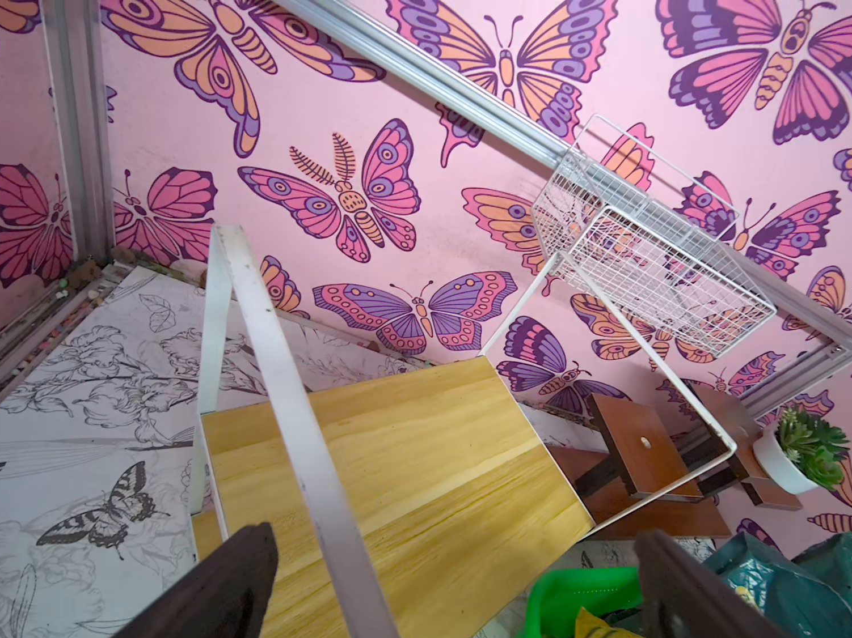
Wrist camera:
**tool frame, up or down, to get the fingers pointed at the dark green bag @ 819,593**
down

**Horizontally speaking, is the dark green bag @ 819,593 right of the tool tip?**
yes

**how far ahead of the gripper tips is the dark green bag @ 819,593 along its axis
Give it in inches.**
4

